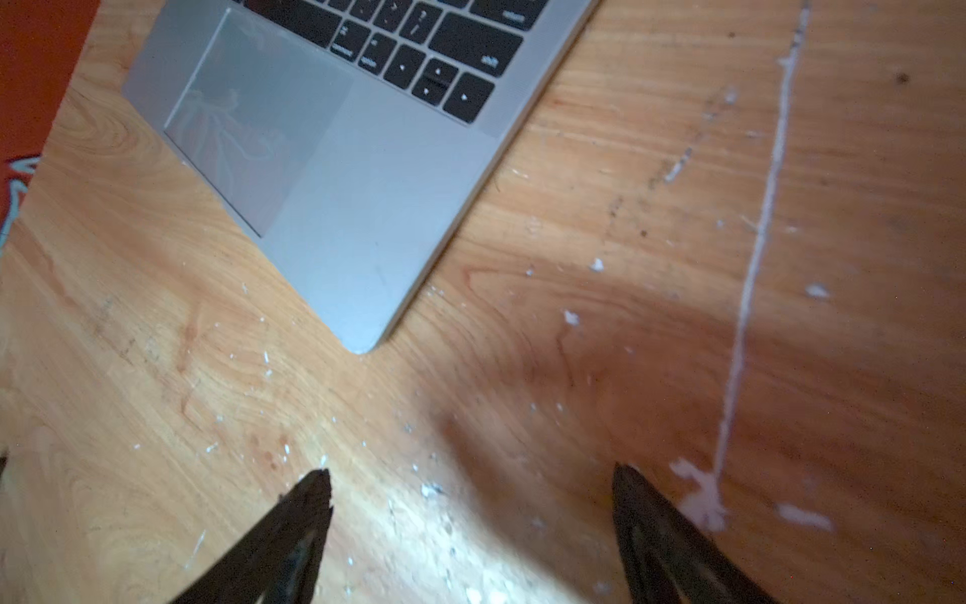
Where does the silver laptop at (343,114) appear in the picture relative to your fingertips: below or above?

above

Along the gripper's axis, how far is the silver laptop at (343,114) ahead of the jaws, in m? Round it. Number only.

0.12

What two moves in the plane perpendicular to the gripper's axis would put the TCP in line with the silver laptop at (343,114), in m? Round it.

left 0.06 and up 0.09

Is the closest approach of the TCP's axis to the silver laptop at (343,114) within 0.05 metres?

nope

